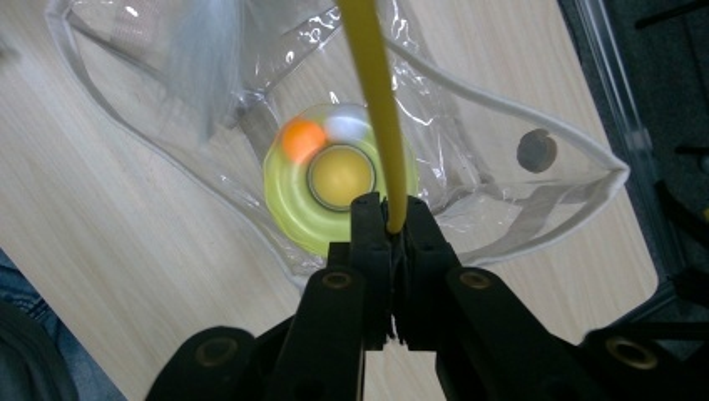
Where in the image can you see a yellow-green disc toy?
(293, 204)

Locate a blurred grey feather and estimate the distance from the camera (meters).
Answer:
(204, 67), 0.335 meters

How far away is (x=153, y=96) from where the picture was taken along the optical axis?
33.2 centimetres

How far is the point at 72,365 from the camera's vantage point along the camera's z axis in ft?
1.259

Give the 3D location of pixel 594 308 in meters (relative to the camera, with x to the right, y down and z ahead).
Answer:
(0.304, 0.135, 0.453)

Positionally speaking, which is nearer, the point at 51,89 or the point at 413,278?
the point at 413,278

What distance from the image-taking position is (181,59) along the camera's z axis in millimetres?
330

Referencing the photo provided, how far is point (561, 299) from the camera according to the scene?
1.453 ft

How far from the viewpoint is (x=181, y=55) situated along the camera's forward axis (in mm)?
330

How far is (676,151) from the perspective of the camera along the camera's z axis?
3.885 ft

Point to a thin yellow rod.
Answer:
(377, 101)

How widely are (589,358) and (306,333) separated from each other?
0.148 feet

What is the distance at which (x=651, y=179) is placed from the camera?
1.185 meters

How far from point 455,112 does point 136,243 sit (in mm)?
347

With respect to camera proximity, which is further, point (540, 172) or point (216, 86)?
point (540, 172)

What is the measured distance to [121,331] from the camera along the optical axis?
36.1cm

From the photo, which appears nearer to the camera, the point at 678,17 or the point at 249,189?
the point at 249,189

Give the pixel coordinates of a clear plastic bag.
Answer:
(502, 167)

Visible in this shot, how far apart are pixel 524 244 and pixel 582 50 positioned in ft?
3.816

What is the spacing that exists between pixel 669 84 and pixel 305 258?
1369 mm

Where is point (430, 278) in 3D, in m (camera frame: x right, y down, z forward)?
(0.017, 0.017, 0.080)
